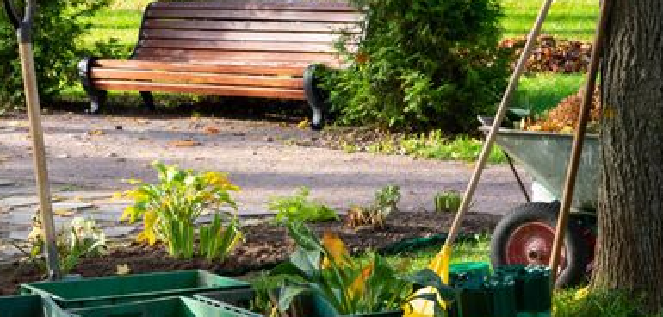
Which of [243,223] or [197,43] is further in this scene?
[197,43]

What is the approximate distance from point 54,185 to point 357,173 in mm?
1825

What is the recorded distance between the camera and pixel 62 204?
9632 mm

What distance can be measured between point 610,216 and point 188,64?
7.72m

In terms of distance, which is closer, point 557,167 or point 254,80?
point 557,167

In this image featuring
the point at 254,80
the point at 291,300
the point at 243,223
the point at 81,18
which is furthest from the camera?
the point at 81,18

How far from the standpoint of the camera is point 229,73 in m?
13.5

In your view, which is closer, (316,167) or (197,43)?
(316,167)

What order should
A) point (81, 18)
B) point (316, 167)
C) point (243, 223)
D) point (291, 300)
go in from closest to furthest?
point (291, 300), point (243, 223), point (316, 167), point (81, 18)

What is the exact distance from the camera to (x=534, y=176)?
713 centimetres

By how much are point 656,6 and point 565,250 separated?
3.77 ft

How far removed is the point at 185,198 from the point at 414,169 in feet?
11.3

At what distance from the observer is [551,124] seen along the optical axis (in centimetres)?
722

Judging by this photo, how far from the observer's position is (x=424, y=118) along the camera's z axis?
1225 cm

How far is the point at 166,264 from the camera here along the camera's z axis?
767 centimetres

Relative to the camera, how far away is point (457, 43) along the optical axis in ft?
40.0

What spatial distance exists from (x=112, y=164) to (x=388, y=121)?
6.76 ft

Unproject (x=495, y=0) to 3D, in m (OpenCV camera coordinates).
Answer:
(1.15, -1.11, 12.45)

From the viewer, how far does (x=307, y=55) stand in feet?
44.6

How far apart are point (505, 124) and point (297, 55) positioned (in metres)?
5.67

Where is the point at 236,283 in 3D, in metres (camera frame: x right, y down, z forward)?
(-0.33, 0.44, 6.25)

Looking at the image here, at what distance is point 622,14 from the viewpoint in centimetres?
630

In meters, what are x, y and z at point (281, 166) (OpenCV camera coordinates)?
(-0.31, 0.05, 11.24)
